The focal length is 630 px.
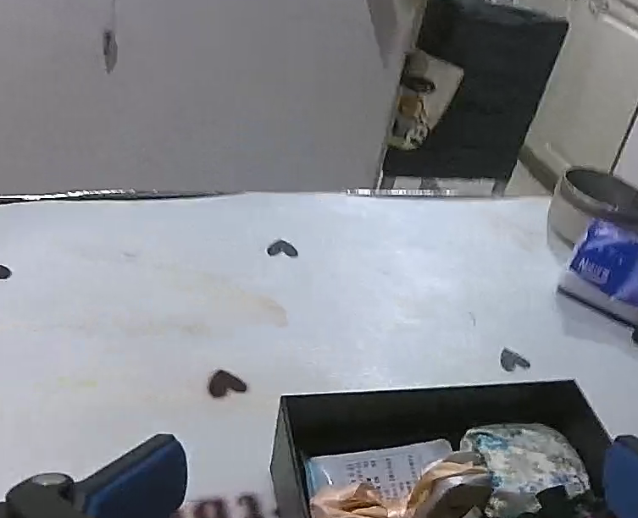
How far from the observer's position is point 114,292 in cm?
49.1

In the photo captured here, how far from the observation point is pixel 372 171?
54.79 inches

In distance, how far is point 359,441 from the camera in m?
0.375

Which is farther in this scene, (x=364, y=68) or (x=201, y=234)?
(x=364, y=68)

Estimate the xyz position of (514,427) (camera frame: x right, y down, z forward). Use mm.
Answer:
(125, 108, 383)

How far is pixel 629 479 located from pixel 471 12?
131.4cm

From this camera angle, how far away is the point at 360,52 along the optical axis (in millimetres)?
1216

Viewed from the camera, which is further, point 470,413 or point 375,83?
point 375,83

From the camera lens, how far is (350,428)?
0.367 m

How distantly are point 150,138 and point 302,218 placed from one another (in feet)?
2.258

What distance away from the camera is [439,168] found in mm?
1482

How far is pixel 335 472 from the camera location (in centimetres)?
34.8

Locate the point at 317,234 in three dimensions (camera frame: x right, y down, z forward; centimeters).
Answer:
(-0.2, -2.3, 60.2)

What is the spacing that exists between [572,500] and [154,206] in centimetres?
45.0

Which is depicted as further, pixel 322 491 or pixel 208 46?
pixel 208 46

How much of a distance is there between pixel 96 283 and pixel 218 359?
12.9 centimetres

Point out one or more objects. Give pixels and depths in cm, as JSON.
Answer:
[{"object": "box", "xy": [431, 405], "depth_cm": 37.1}, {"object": "copper ribbon bow", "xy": [389, 510], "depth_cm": 31.0}]

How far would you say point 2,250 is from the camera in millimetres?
506
